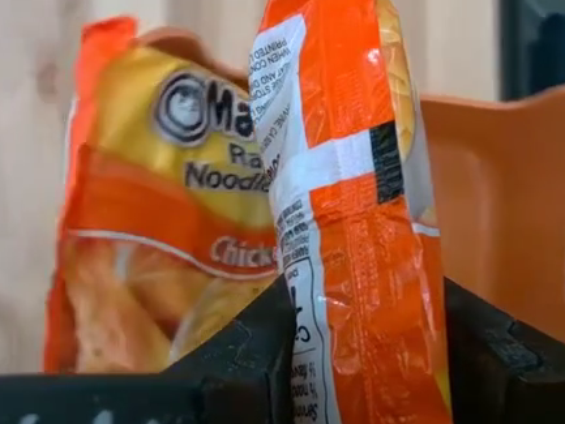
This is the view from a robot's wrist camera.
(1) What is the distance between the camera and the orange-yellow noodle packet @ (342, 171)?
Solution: 7.4 centimeters
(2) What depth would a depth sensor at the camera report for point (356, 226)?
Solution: 7.2 centimeters
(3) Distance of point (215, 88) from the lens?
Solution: 13.9 centimeters
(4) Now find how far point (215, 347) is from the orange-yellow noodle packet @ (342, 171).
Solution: 3.6 centimeters
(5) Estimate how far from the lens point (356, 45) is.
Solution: 7.6 centimeters
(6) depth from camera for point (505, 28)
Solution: 25.1 centimeters
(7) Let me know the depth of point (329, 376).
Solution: 7.1 centimeters
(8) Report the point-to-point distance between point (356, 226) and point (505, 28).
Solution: 24.9 centimeters
